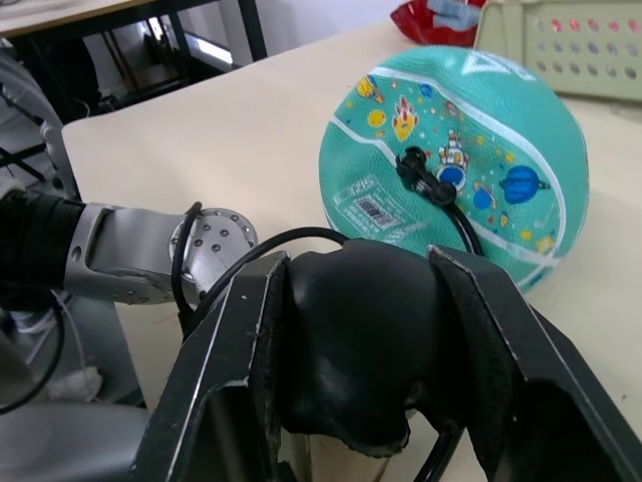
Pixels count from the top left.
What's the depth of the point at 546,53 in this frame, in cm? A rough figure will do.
Maybe 45 cm.
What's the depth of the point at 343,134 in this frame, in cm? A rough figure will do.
Maybe 28 cm.
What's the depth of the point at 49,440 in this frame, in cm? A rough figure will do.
Maybe 35 cm.
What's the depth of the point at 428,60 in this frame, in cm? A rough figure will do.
Maybe 24 cm.
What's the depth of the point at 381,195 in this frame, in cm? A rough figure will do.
Maybe 25 cm.
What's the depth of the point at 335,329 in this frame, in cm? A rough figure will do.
Maybe 7 cm.
